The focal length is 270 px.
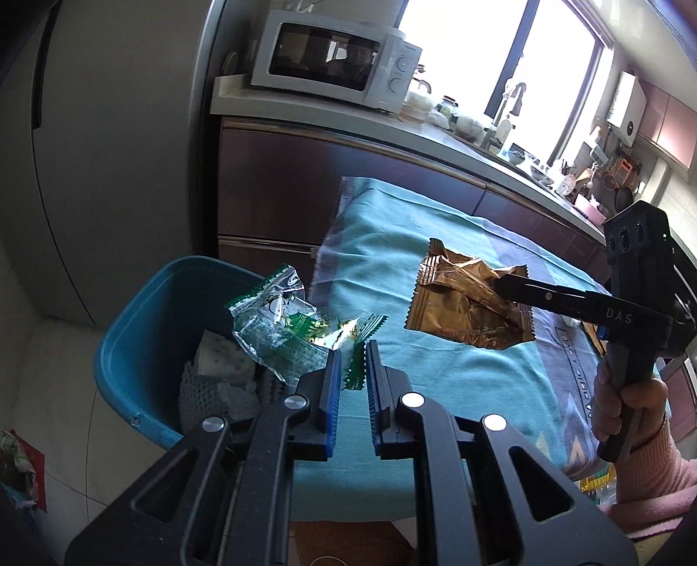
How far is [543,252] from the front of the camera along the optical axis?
48.5 cm

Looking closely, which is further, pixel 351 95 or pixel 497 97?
pixel 497 97

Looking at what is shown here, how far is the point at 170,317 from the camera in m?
0.270

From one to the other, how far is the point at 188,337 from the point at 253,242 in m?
0.435

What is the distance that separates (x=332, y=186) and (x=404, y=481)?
0.620m

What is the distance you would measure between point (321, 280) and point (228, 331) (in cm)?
18.5

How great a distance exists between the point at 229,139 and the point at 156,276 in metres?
0.408

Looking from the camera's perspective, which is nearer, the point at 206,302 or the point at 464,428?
the point at 464,428

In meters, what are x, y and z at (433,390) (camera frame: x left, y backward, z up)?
(-0.063, -0.187, -0.084)

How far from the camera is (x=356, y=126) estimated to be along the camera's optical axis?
20.83 inches

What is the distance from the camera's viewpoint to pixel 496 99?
3.427 ft

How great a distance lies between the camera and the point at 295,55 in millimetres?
524

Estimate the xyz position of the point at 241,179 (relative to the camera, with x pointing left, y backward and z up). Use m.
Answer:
(0.265, -0.570, 0.244)

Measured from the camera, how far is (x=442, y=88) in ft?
3.330

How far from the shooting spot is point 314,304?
0.229 meters

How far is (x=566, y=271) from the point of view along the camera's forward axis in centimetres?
48.6
